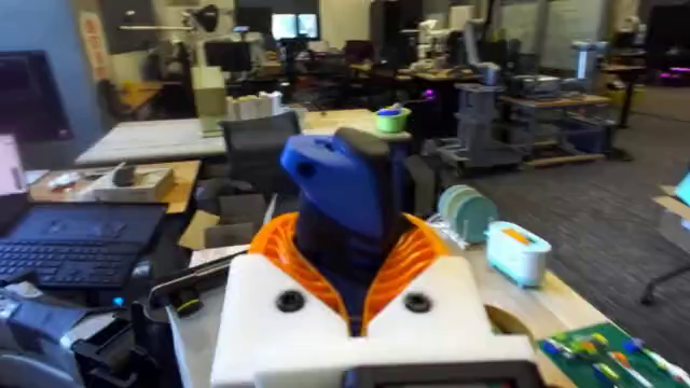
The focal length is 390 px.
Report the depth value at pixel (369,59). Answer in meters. 4.549 meters
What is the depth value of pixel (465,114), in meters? 3.652 meters
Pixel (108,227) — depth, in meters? 1.019 meters
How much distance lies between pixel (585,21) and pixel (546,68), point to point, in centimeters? 62.7 centimeters
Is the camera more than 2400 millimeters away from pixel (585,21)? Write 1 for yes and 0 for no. 1
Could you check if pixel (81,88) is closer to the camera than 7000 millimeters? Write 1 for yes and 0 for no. 1
